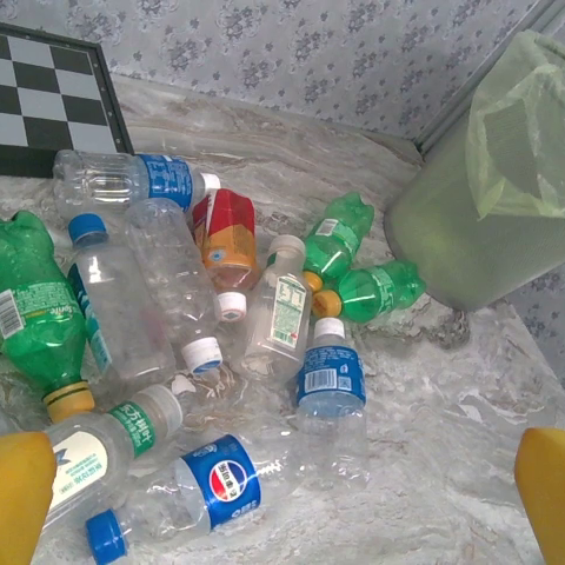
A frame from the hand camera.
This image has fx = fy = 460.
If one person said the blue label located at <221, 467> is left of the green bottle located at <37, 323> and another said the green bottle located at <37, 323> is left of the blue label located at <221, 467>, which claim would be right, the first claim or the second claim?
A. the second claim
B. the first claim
A
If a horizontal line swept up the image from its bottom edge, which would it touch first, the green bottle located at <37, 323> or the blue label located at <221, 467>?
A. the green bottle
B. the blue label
B
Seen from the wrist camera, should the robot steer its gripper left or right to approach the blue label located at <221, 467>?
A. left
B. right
A
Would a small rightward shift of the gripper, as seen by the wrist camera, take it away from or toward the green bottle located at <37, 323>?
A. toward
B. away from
B
